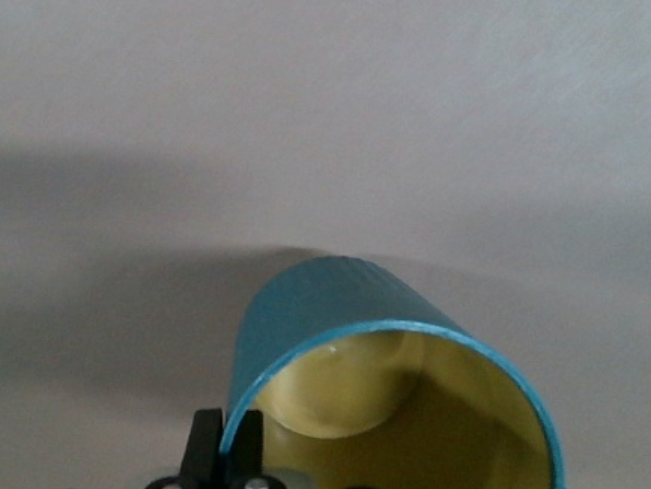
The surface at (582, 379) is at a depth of two hundred seventy-one millimetres.
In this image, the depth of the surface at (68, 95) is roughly two hundred thirty-five millimetres.
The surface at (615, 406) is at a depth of two hundred seventy-four millimetres.
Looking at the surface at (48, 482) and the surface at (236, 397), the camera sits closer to the surface at (236, 397).
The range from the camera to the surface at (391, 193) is two hundred forty-nine millimetres.
